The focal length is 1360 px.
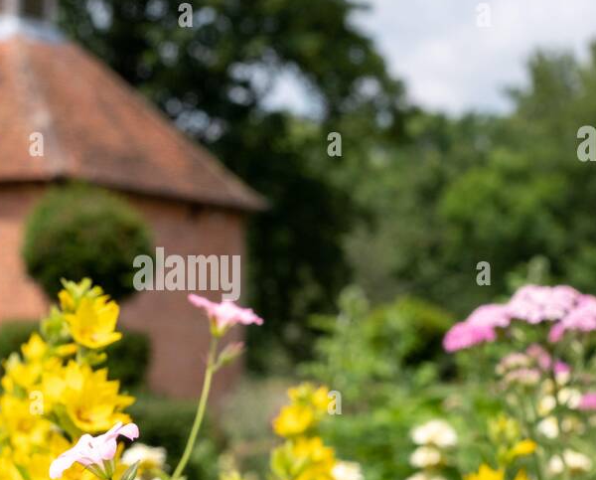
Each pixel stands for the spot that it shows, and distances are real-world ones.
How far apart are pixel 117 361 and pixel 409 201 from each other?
38907 mm

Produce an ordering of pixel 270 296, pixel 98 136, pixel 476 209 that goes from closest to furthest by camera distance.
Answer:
pixel 98 136, pixel 270 296, pixel 476 209

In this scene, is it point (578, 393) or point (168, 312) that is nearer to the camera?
point (578, 393)

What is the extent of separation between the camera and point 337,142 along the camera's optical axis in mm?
9587

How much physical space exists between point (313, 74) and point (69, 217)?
44.9 ft

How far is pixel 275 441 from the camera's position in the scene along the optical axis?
34.4 ft

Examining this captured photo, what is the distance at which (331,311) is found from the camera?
29037mm

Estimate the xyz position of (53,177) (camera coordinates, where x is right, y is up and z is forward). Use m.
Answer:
(-3.77, 0.97, 20.89)

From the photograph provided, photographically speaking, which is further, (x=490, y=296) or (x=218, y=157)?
(x=490, y=296)

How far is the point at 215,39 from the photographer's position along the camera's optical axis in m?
28.0

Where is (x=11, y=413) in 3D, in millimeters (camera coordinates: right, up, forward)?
(-429, -260, 2007)

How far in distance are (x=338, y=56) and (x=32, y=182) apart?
930cm

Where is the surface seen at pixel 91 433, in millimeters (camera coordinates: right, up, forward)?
(-279, -262, 1823)

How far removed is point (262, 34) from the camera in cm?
2838

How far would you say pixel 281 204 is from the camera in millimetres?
28866

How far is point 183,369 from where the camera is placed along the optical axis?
23698 mm

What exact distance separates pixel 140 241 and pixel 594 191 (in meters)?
32.2

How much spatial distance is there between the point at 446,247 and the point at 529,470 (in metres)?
44.7

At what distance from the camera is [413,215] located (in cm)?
5110

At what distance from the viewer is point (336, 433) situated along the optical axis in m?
6.14

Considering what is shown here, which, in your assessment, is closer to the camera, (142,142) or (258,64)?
(142,142)

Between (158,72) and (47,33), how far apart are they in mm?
4072

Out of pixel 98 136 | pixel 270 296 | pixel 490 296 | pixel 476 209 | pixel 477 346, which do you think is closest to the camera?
pixel 477 346
